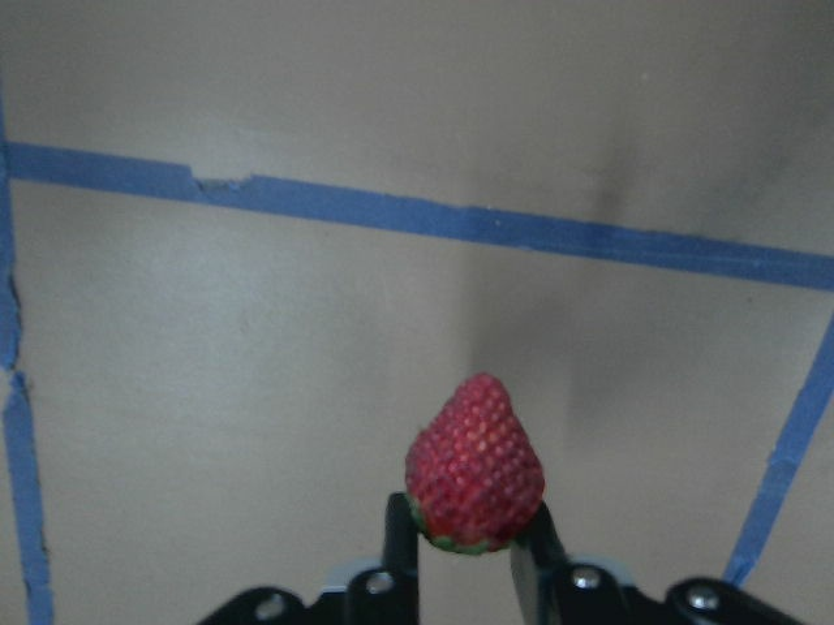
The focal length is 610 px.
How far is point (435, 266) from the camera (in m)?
0.170
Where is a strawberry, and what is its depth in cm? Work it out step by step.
Position in the image: (473, 468)
Endpoints: (440, 412), (504, 547)
Span in the image = √((504 − 440)² + (547 − 412)²) = 149 px
Actual span ≈ 3.3 cm
Distance = focal length × actual span / span in the image = 610 × 3.3 / 149 = 13.5 cm
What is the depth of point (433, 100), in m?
0.154
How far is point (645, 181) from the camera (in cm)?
16.1
